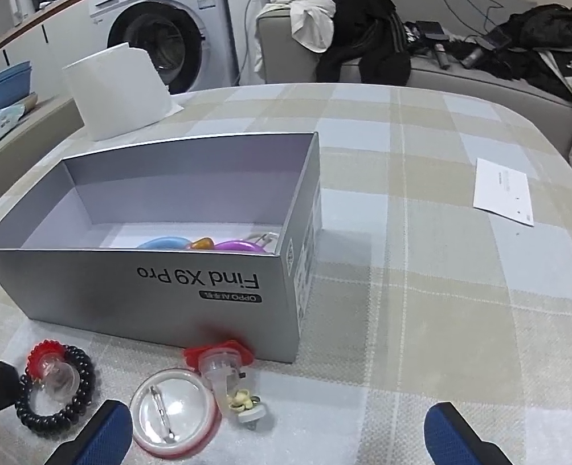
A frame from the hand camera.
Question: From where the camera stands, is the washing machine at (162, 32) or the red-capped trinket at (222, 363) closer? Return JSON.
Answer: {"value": "red-capped trinket"}

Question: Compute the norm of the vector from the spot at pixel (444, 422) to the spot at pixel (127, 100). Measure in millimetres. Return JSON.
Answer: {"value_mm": 473}

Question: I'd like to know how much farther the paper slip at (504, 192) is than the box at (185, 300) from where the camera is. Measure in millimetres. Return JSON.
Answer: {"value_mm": 113}

